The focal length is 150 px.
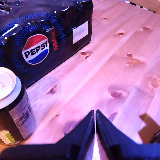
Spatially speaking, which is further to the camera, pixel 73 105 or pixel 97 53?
pixel 97 53

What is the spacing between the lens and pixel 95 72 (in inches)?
14.16

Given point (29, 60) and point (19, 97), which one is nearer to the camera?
point (19, 97)

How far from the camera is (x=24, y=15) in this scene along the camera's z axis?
0.269m

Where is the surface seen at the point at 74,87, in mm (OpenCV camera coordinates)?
(-11, 15, 325)

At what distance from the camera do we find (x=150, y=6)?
0.672 metres

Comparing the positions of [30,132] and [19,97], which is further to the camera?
[30,132]

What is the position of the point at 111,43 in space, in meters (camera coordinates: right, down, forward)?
(0.093, -0.107, 0.442)

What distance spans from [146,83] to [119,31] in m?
0.220

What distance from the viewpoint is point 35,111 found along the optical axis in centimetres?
28.2

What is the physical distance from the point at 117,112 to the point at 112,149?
0.230m

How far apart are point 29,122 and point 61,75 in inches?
5.62

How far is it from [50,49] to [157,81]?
258 mm

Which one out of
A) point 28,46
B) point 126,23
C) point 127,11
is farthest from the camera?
point 127,11

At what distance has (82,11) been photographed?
34.2 cm

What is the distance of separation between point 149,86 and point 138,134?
0.124 metres

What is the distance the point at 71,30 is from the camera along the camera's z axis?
1.110ft

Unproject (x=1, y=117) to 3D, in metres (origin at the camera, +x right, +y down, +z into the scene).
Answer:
(-0.088, 0.042, 0.175)

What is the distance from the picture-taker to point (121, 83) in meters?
0.340

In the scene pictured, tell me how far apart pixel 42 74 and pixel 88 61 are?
120 millimetres

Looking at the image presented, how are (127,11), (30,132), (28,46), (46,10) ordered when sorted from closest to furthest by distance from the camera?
(30,132) → (28,46) → (46,10) → (127,11)

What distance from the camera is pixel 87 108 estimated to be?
29.2 cm

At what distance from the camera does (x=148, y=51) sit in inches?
16.95
